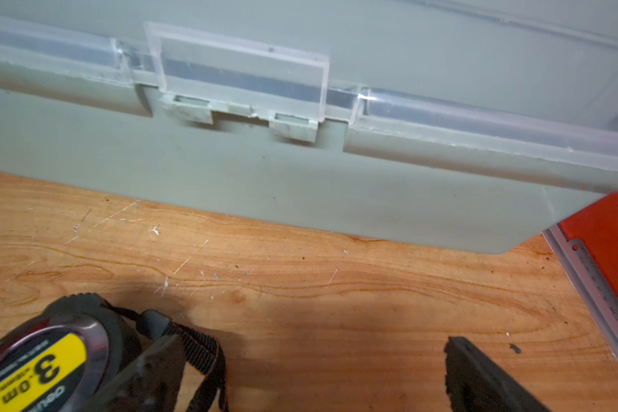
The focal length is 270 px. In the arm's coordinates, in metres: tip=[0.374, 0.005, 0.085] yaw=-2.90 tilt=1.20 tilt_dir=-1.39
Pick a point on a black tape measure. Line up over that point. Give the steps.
Black tape measure: at (49, 384)
Where the gripper would land: (300, 391)
Offset right in the picture ≈ -0.104 m
Offset up in the picture ≈ -0.006 m (as if seen from straight overhead; perspective puts the point's pixel above the landing spot)
Picture right, in the arm's axes = (cos(yaw), sin(yaw)) = (cos(-2.90), sin(-2.90)) = (-0.971, -0.239)
Picture up, in the arm's axes = (-sin(yaw), cos(yaw)) = (0.239, -0.971)
Move = offset right × picture right + offset up × picture up = -0.104 × (-0.971, -0.239) + (-0.006) × (0.239, -0.971) = (0.100, 0.031) m
New position = tip + move = (0.374, 0.005) + (0.100, 0.031) = (0.474, 0.036) m
Length of the move = √(0.100² + 0.031²) = 0.105 m
Lined up before moving (within 0.02 m)? 0.105 ≥ 0.02, so no
